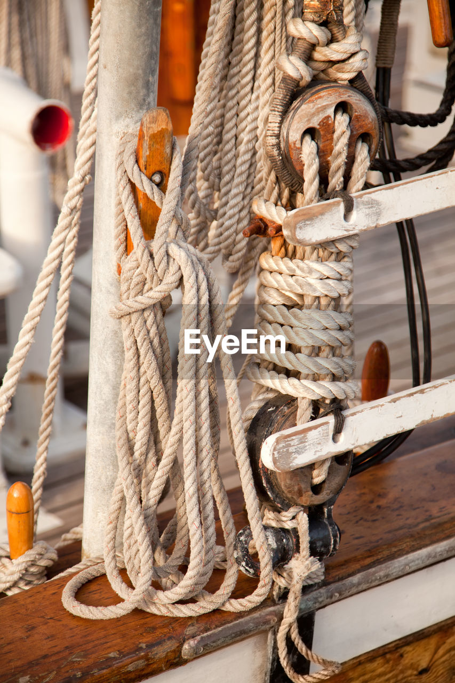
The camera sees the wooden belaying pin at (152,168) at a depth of 154 cm.
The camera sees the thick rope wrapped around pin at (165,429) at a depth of 160 cm.
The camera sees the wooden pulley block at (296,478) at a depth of 158 cm.
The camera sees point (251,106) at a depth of 173 cm.
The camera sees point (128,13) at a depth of 154 cm.
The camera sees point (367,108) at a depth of 155 cm.
